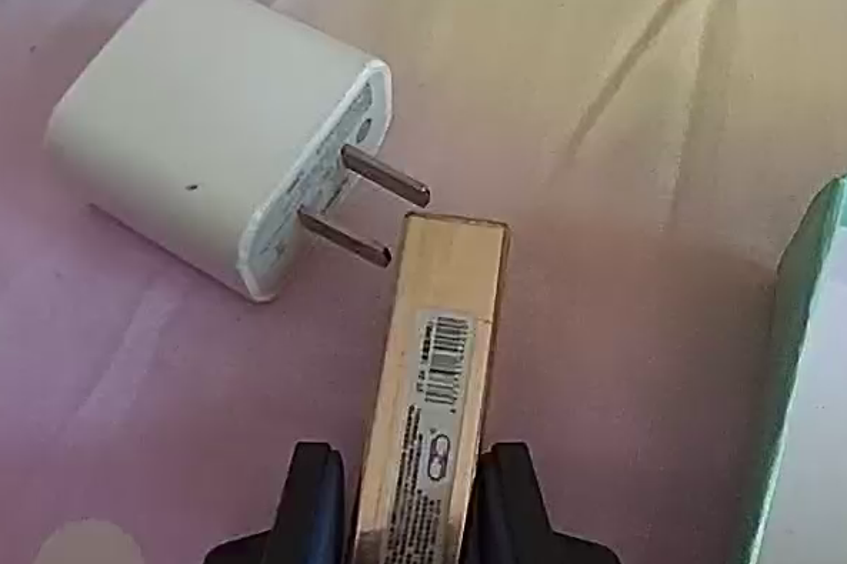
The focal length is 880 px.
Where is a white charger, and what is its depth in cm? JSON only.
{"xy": [222, 124], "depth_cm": 13.2}
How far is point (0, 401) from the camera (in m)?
0.138
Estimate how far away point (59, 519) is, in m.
0.129
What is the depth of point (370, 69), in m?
0.137
